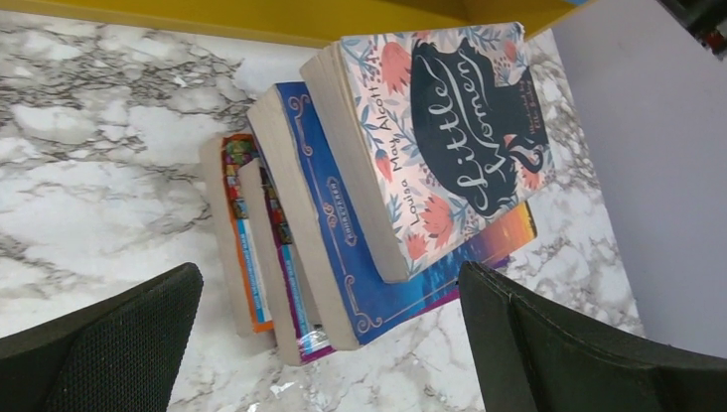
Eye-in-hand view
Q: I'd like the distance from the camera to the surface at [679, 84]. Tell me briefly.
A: Maybe 64.4 centimeters.
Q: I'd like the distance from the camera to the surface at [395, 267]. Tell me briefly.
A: Maybe 23.1 centimeters.
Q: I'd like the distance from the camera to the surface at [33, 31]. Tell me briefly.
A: Maybe 24.7 centimeters.
